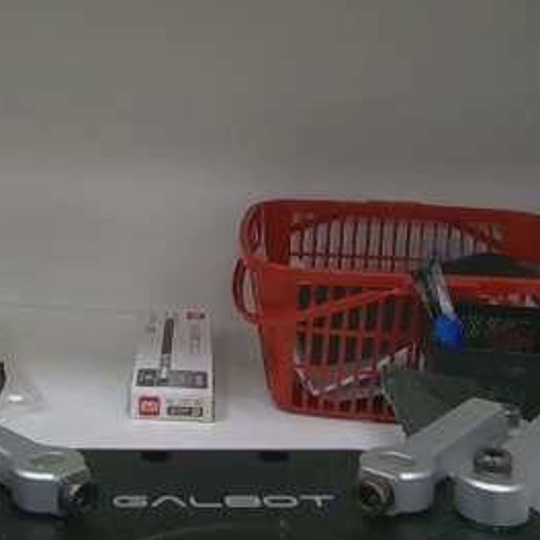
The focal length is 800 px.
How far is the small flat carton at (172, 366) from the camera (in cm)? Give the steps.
Actual size ≈ 5.8 cm
Opposite edges: (133, 366), (213, 366)
Size in pixels = 213 − 133 = 80 px
Depth = focal length × actual size ÷ size in pixels = 800 × 5.8 ÷ 80 = 58.0 cm
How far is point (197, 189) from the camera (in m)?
0.694
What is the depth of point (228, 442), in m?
0.526
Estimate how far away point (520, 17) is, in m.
0.628
